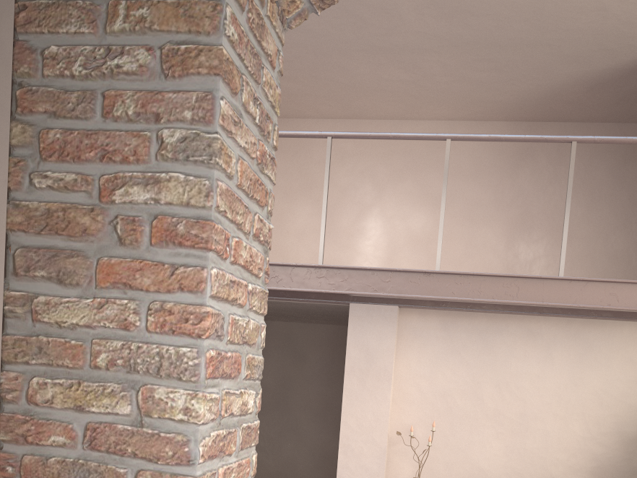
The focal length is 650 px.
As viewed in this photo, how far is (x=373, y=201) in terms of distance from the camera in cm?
766

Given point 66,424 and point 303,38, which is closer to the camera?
point 66,424

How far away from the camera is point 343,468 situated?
5173 millimetres

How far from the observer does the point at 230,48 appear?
1.37 meters

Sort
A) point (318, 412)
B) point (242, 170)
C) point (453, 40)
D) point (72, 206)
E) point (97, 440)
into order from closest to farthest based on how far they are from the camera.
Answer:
point (97, 440), point (72, 206), point (242, 170), point (453, 40), point (318, 412)

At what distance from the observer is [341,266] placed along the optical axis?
16.3 ft

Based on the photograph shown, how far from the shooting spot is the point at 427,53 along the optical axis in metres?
6.29

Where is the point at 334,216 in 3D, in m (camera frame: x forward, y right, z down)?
(7.72, 0.18, -0.24)

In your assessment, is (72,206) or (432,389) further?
(432,389)

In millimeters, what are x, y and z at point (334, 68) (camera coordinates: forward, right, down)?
(6734, 159, -1522)

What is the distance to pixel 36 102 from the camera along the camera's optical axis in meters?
1.37

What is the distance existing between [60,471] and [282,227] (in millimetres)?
6614

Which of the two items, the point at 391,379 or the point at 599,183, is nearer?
the point at 391,379

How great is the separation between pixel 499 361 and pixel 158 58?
452cm

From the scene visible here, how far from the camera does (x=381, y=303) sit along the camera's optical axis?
18.3 ft

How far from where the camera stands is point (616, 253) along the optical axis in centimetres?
703

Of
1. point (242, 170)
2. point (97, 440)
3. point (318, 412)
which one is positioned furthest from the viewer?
point (318, 412)

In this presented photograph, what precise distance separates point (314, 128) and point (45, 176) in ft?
22.1

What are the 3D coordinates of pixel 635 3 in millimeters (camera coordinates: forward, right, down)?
(5283, 2291, -1642)

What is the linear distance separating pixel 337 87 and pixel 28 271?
6052 mm

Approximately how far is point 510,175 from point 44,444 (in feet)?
22.3

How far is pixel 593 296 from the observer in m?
4.59

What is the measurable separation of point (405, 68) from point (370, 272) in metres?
2.45
